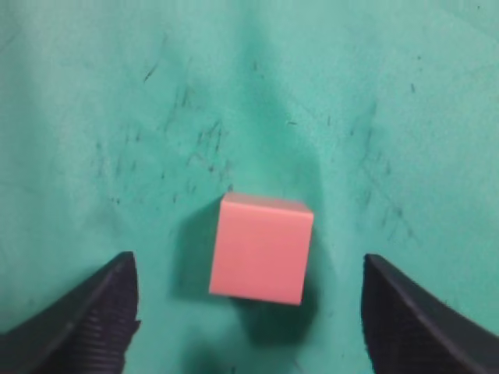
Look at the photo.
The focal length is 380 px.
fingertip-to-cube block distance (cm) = 0.5
